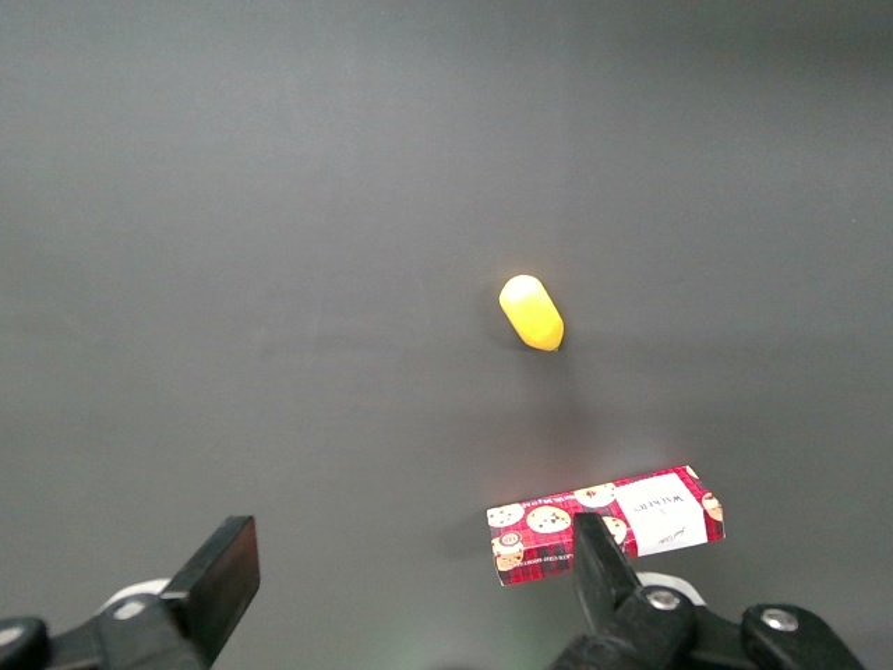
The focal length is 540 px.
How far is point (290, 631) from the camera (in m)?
0.67
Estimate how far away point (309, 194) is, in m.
0.55
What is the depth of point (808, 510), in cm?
63.0
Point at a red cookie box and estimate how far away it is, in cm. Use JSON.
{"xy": [656, 512], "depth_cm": 55.3}
